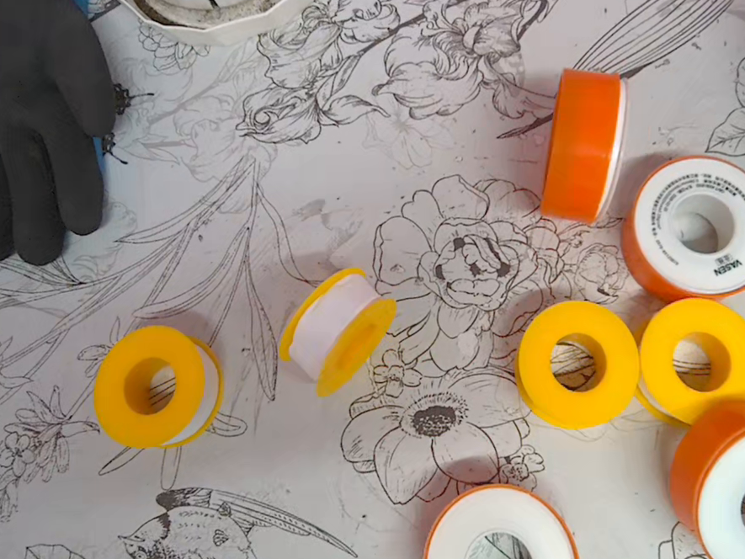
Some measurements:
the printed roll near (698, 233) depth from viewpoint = 12 inches
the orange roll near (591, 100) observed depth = 11 inches
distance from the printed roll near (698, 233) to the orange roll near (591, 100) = 4 inches
